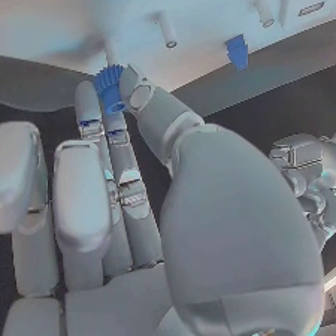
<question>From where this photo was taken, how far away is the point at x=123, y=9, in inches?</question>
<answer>I'd estimate 4.1 in.</answer>
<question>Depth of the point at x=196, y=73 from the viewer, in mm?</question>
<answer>It's 254 mm away.</answer>
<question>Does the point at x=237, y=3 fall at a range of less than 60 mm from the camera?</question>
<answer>No</answer>
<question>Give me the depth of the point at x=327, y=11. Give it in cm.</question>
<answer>13.7 cm.</answer>
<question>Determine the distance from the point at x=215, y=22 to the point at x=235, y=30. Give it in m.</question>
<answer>I'd say 0.032 m.</answer>
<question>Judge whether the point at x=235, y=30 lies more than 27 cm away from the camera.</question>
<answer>No</answer>
